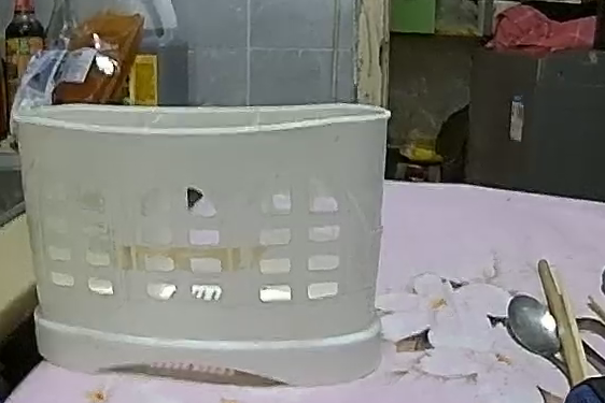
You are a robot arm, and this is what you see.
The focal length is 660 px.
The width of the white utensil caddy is 0.178 m.
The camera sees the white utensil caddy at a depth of 0.304 m.
